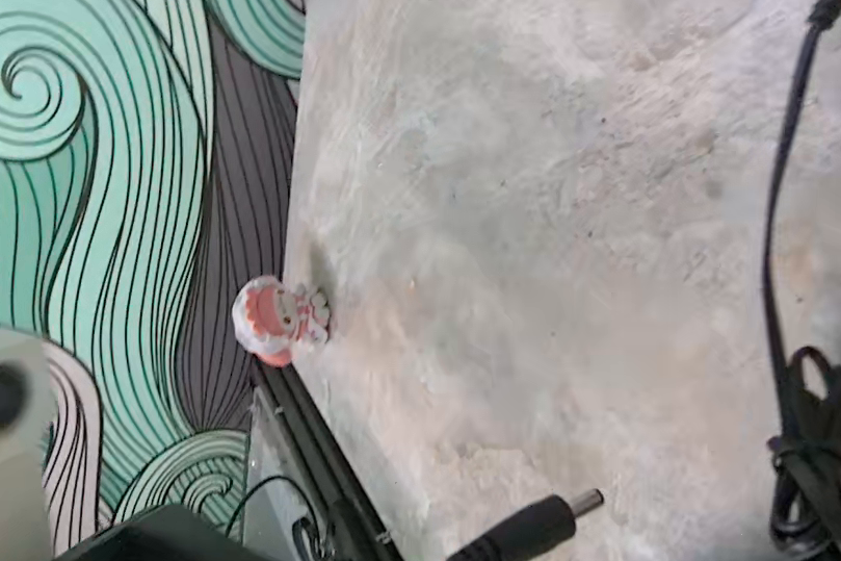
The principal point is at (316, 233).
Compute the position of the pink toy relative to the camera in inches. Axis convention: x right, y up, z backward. -1.9, -1.9, -17.8
